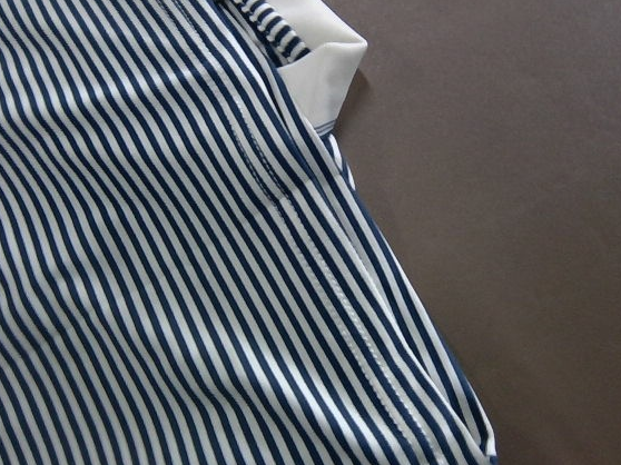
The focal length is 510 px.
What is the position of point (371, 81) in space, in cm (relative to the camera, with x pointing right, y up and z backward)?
(2.7, 6.7, -22.7)

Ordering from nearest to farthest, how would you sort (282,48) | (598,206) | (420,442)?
(420,442), (598,206), (282,48)

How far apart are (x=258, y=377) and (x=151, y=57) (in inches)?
5.76

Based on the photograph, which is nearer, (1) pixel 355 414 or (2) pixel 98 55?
(1) pixel 355 414

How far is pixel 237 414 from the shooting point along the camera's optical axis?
0.195m

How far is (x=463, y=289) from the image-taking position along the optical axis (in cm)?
20.3

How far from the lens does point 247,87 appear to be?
216mm

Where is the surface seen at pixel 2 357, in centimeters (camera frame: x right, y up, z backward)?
(-12.8, -5.2, -21.3)

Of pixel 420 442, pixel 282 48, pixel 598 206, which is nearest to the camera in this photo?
pixel 420 442

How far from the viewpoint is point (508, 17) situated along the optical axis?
0.225m

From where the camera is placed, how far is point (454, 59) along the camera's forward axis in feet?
0.735

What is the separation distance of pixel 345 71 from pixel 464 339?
11.7 centimetres

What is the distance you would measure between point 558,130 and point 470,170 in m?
0.040

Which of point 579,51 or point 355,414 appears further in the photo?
point 579,51

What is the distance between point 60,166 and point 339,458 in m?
0.169

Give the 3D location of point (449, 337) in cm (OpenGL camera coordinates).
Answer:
(5.4, -4.1, -20.0)

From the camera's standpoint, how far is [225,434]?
19.4 centimetres

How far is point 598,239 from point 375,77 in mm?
113

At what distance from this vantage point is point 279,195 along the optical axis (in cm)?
20.9

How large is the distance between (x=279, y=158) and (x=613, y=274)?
0.137 metres

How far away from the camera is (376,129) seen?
22.2cm

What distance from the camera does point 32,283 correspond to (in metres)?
0.214
